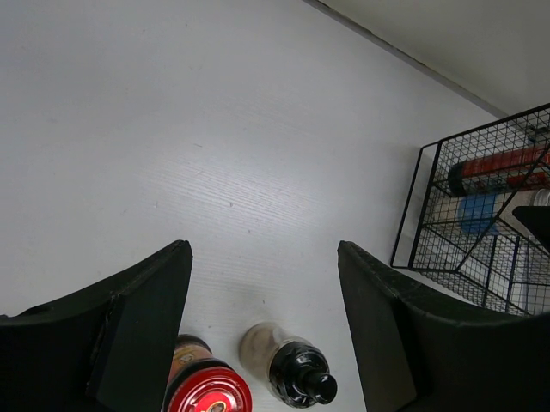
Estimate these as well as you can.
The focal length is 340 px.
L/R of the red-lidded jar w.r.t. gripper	left
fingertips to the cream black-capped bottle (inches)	8.4
